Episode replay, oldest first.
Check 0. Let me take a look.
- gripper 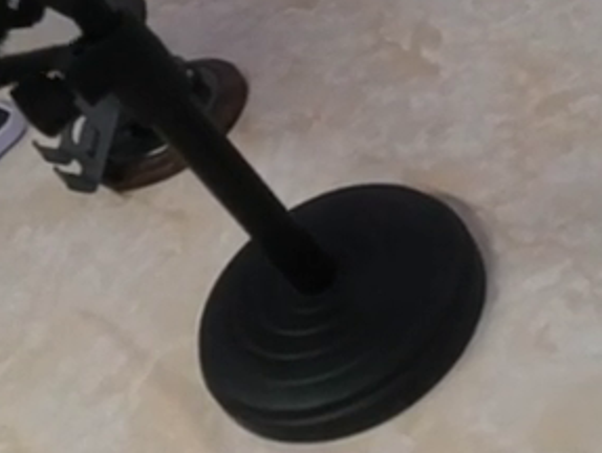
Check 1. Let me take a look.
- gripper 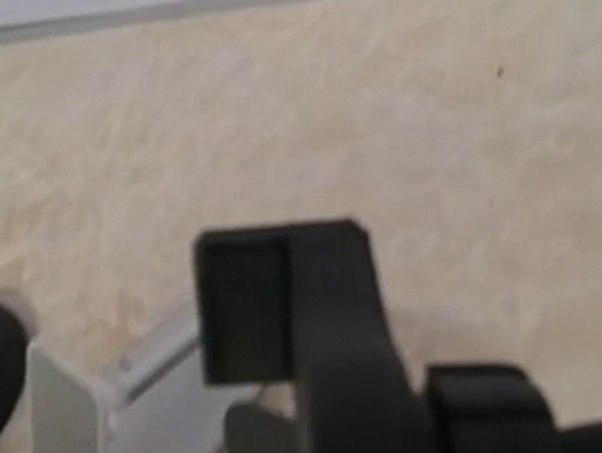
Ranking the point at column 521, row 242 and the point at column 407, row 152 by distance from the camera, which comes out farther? the point at column 407, row 152
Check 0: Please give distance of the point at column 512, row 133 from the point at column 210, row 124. 148 millimeters
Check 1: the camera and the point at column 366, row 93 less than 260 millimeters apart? no
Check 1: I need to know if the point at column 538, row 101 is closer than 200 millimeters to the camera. no
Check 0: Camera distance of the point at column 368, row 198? 415 millimeters
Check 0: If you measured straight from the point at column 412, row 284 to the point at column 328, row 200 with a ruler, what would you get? 68 millimeters
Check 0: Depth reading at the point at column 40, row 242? 536 millimeters
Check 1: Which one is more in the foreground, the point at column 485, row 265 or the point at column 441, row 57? the point at column 485, row 265
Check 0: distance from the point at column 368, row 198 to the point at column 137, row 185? 158 millimeters
